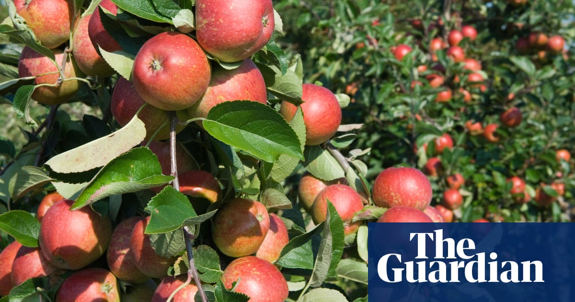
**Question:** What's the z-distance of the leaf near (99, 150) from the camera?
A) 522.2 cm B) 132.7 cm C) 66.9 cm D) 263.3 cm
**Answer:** C

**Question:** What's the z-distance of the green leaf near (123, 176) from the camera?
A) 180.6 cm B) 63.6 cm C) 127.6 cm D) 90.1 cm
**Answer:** B

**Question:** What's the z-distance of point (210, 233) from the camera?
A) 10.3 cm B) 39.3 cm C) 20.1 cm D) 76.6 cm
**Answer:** D

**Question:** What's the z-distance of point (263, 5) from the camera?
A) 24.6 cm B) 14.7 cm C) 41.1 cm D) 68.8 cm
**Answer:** D

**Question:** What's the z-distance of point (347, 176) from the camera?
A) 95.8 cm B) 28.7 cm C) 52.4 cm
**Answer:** A

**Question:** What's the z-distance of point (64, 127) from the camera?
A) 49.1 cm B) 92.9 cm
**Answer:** B

